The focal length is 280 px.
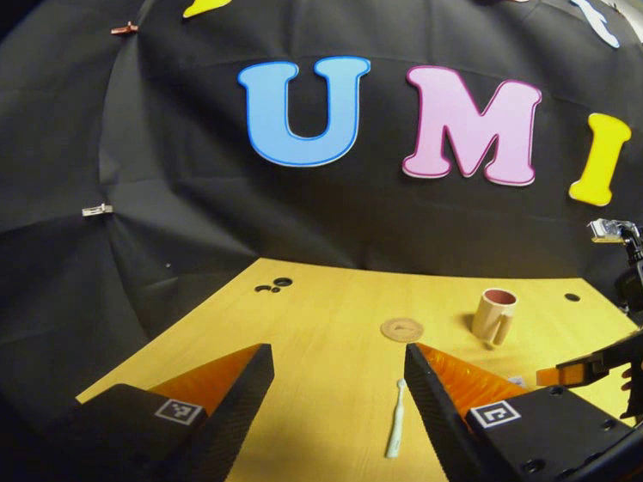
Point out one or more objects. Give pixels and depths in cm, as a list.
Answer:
- toothbrush [396,426]: 28.6 cm

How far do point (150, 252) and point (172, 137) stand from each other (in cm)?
37.8

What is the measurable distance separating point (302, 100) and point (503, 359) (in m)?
0.769

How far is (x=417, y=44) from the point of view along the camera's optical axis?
47.6 centimetres

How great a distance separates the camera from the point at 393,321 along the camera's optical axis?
1.819ft

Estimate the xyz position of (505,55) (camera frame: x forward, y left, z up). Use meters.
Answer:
(0.424, -0.463, 0.535)

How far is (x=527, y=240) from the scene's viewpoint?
62.0 centimetres

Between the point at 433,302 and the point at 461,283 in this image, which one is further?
the point at 461,283

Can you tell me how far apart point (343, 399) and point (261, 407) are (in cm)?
12.1

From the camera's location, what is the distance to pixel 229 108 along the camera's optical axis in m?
0.616

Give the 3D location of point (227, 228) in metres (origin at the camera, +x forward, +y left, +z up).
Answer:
(0.786, 0.281, 0.038)

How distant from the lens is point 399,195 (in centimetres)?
65.9

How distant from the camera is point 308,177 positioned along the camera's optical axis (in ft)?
2.236

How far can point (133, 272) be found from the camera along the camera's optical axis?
65.3 cm

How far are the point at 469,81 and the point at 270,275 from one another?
31.05 inches

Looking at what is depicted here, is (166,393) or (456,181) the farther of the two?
(456,181)

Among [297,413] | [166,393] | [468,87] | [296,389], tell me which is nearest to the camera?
[166,393]

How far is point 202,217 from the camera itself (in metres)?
0.759
